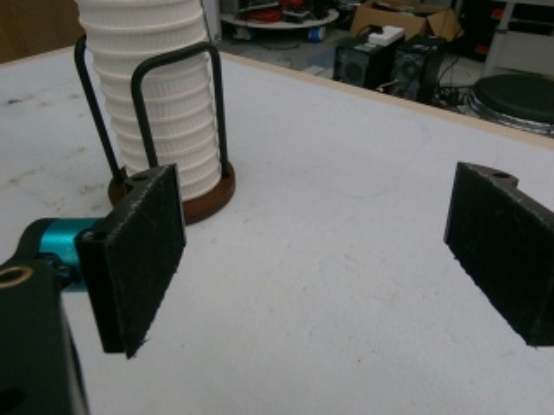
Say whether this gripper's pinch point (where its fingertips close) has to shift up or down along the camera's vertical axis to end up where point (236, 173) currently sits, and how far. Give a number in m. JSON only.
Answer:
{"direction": "up", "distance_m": 0.038}

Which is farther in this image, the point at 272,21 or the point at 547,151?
the point at 272,21

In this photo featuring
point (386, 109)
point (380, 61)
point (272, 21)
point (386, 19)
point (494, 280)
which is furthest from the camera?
point (272, 21)

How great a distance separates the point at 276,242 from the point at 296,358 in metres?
0.093

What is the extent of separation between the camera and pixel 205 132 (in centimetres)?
28.3

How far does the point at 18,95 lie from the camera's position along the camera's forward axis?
1.621 ft

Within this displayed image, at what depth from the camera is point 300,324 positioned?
0.229 meters

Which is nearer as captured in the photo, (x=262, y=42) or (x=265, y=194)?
(x=265, y=194)

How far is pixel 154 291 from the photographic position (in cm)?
8.9

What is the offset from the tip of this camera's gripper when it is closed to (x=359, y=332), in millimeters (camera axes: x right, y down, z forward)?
(38, 69, 112)

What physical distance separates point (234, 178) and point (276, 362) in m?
0.169

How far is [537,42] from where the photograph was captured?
156.8cm

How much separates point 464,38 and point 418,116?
104.46 inches

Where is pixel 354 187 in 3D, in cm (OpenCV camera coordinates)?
(6.9, -1.8, 33.7)

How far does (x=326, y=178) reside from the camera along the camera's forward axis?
348mm

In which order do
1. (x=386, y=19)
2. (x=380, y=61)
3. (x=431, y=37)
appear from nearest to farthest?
1. (x=380, y=61)
2. (x=431, y=37)
3. (x=386, y=19)

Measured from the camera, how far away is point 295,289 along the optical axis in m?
0.250

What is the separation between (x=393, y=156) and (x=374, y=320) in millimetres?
199

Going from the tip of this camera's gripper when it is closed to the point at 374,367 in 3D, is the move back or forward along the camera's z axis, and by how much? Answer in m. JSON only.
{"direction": "forward", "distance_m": 0.096}

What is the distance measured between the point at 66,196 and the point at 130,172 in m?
0.077

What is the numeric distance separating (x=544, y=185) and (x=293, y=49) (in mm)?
2633

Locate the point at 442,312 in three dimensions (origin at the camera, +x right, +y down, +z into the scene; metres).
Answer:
(0.105, 0.066, 0.235)

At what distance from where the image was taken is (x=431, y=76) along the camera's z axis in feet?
5.821

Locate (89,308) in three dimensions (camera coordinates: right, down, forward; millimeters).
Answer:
(-118, 64, 240)

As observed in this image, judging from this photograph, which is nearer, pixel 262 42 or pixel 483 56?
pixel 483 56

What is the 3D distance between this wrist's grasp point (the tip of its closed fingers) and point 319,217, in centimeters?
19.6

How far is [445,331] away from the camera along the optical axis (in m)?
0.225
